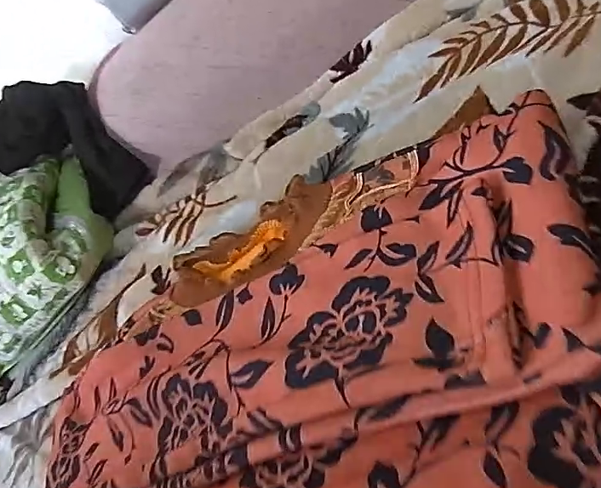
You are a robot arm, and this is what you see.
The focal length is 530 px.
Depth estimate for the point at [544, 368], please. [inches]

7.1 in

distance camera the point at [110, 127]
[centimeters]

63.3 cm

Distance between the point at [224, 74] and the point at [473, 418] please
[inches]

19.0 in

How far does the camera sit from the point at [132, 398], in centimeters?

35.9 cm

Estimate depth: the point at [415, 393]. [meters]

0.211 m

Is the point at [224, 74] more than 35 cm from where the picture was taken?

Yes

